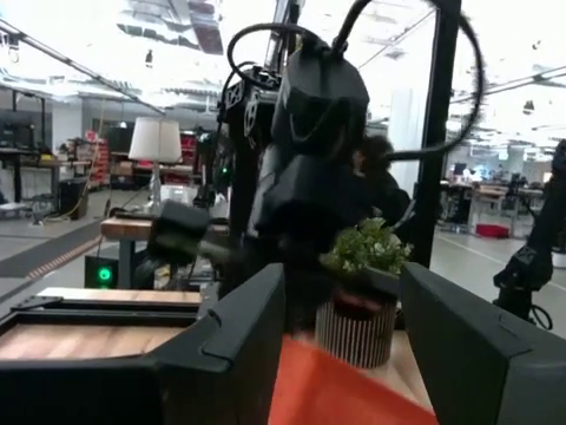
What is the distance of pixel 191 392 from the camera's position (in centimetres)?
4.3

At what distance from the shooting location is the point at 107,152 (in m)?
5.18

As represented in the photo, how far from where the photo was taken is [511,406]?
0.06m

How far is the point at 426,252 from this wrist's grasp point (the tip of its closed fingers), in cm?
68.1

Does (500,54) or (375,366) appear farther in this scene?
(500,54)

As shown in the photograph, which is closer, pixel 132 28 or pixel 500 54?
pixel 500 54

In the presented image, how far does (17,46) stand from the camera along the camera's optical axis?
4.96 m

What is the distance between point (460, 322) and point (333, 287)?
0.21 meters

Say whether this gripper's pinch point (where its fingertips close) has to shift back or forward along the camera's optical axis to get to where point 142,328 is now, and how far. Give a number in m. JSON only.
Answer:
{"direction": "forward", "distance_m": 0.593}

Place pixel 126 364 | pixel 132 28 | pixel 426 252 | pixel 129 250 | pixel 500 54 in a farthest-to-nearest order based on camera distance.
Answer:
pixel 132 28 > pixel 500 54 > pixel 129 250 > pixel 426 252 > pixel 126 364

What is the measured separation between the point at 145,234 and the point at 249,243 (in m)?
1.55

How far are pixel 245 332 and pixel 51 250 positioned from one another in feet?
14.90

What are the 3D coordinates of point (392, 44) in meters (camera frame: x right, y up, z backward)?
(1.280, 1.966, -4.375)

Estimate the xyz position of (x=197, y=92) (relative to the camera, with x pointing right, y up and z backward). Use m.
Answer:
(-1.100, 1.560, -5.078)

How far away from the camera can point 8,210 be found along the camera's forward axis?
5003 mm

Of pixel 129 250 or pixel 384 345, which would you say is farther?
pixel 129 250

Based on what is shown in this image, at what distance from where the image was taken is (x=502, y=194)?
4.98 m

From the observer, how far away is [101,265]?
238.5cm

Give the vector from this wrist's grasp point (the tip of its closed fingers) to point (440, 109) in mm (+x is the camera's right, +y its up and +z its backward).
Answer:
(276, 213, -585)

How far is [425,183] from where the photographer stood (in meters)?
0.72

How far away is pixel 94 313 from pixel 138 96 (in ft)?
16.24

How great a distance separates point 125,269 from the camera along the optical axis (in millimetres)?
1814

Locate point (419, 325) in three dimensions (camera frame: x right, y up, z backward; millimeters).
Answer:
(33, -27, -88)

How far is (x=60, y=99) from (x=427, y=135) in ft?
18.33

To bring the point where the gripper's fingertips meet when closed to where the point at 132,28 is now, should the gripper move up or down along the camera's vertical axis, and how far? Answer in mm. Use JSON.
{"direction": "up", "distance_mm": 2262}

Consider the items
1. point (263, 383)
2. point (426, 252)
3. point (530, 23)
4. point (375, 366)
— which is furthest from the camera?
point (530, 23)

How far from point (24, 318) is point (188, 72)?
4.83 metres
